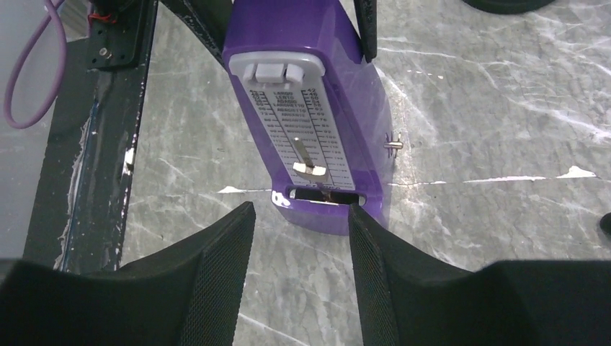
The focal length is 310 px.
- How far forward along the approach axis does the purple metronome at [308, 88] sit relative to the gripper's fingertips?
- 1.0 cm
